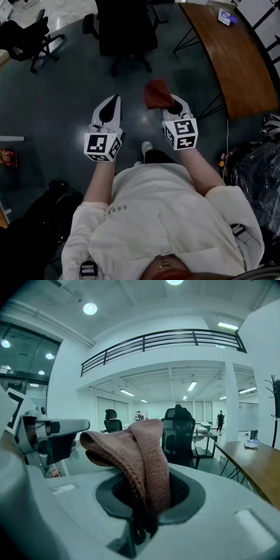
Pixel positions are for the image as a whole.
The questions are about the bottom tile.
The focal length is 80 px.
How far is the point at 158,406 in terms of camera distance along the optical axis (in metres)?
5.195

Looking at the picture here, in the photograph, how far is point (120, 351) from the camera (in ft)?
7.507

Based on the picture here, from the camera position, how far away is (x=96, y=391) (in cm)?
402.2

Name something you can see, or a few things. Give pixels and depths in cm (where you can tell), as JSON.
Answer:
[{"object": "chair", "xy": [178, 433], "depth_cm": 105.9}, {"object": "cloth", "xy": [140, 460]}]

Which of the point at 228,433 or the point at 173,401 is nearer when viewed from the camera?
the point at 228,433

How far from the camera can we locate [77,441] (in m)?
3.068

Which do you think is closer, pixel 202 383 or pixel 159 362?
pixel 159 362

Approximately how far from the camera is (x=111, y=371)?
2.235 meters

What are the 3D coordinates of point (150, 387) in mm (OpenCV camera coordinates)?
(486, -1663, 4035)

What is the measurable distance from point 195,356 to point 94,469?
11.028 feet

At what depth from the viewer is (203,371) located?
82.82 inches

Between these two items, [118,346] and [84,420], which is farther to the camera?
[118,346]

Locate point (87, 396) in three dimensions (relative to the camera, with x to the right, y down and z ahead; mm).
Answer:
(-2519, -1095, 3668)

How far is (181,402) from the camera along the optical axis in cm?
481.9

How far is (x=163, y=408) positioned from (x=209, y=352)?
12.969ft

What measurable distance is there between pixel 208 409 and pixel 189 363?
4.238 m

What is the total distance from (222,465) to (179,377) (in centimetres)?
314.6

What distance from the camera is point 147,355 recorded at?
1.795 m
